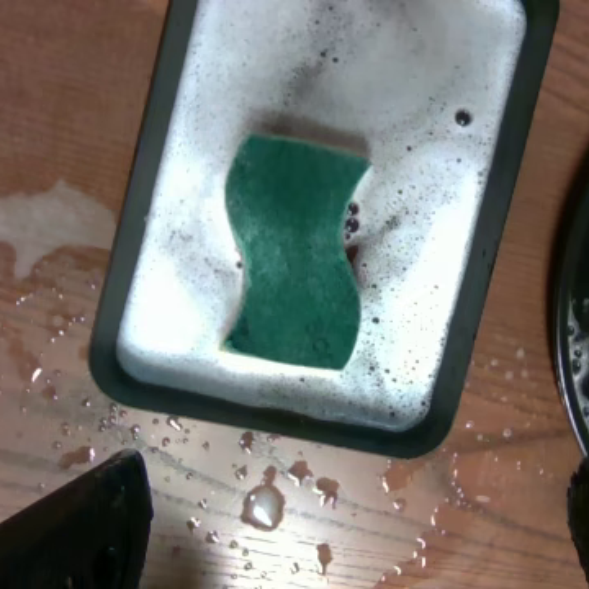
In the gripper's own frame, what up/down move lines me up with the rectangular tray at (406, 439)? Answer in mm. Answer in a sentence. Move the gripper 129 millimeters down.
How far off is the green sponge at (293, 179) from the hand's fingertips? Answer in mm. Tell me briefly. About 202 millimeters straight-line.
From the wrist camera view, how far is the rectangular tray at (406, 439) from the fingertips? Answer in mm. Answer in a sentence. I estimate 206 millimeters.
